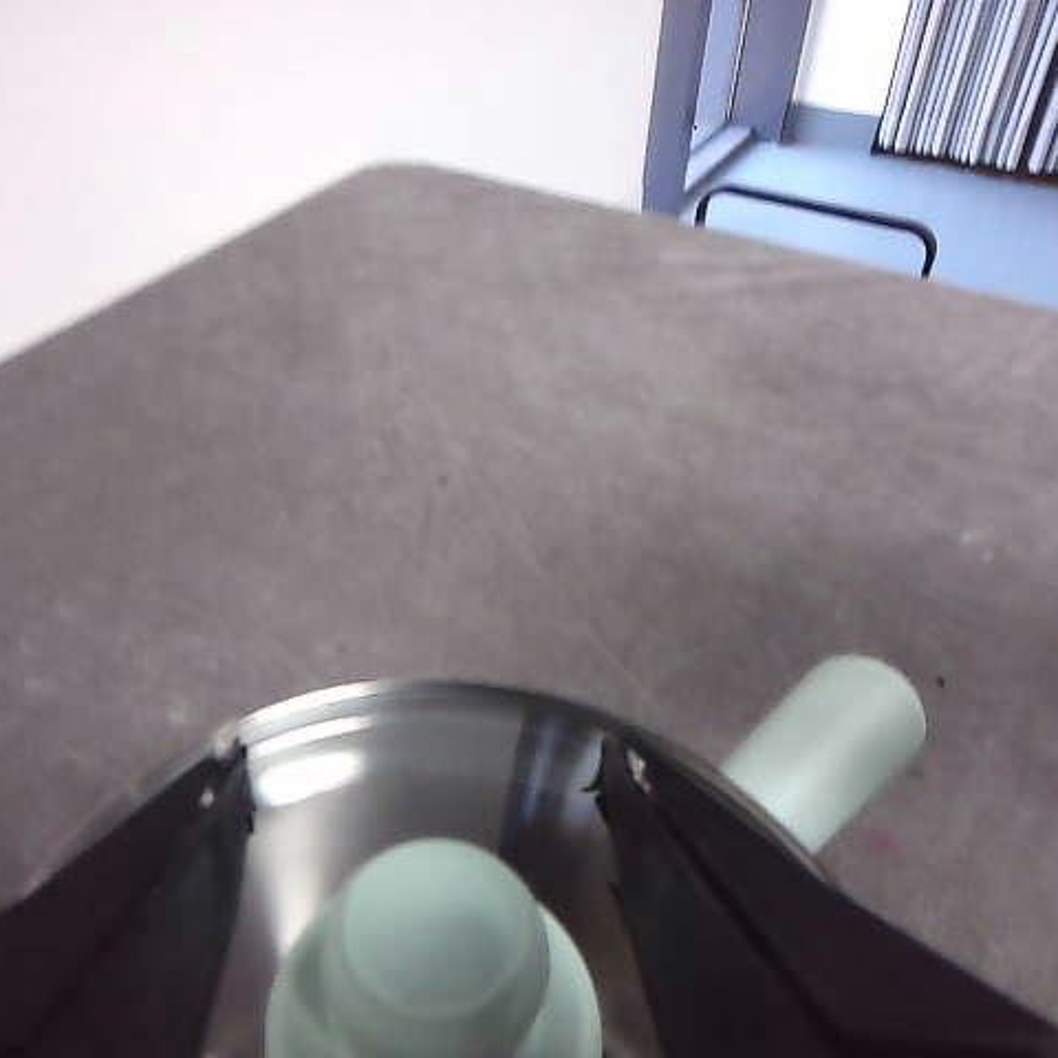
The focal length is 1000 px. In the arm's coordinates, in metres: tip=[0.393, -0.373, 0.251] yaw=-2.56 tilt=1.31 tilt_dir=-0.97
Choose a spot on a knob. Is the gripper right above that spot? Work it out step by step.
Knob: pixel (435, 959)
Going straight down, the gripper lands at: (449, 908)
Offset right in the picture ≈ -0.002 m
Offset up in the picture ≈ -0.007 m
Picture right, in the arm's axes = (cos(yaw), sin(yaw)) = (cos(-2.56), sin(-2.56)) = (-0.836, -0.549)
Picture up, in the arm's axes = (-sin(yaw), cos(yaw)) = (0.549, -0.836)
Move = offset right × picture right + offset up × picture up = -0.002 × (-0.836, -0.549) + (-0.007) × (0.549, -0.836) = (-0.002, 0.007) m
New position = tip + move = (0.393, -0.373) + (-0.002, 0.007) = (0.391, -0.366) m
Distance to move = √((-0.002)² + 0.007²) = 0.007 m
Lined up (within 0.02 m)? 0.007 < 0.02, so yes
